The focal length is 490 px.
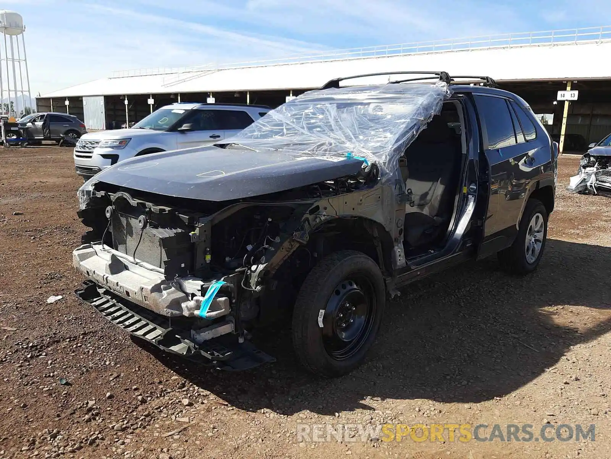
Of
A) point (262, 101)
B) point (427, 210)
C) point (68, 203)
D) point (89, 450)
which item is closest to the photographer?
point (89, 450)

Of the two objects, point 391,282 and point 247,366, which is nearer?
point 247,366

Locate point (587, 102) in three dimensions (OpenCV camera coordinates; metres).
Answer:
(18.63, -8.40, 32.22)

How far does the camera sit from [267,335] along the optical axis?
403cm

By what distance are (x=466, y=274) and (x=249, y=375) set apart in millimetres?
3218

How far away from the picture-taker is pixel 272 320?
3283 mm

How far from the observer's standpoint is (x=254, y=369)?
3.55m

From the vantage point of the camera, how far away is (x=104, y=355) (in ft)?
12.1

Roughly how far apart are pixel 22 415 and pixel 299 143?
2832mm

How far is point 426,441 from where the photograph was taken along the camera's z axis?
9.30 feet

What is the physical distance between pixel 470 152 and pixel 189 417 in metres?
3.34

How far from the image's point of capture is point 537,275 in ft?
18.8

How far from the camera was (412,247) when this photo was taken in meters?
4.48

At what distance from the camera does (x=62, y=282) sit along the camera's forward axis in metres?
5.02

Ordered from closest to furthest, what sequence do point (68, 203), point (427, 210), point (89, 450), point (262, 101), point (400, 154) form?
1. point (89, 450)
2. point (400, 154)
3. point (427, 210)
4. point (68, 203)
5. point (262, 101)

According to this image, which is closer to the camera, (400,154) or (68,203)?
(400,154)

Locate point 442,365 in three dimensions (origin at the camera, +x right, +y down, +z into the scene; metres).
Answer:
(1.03, 1.03, 3.68)

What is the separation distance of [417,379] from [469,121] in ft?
8.15

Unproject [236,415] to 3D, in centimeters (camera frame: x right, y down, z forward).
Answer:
(-43, 116, 304)

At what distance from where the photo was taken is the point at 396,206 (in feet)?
12.2

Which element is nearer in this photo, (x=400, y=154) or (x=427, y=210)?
(x=400, y=154)

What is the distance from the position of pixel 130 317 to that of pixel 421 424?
6.80 ft

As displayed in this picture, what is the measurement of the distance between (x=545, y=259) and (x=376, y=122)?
3.54 m
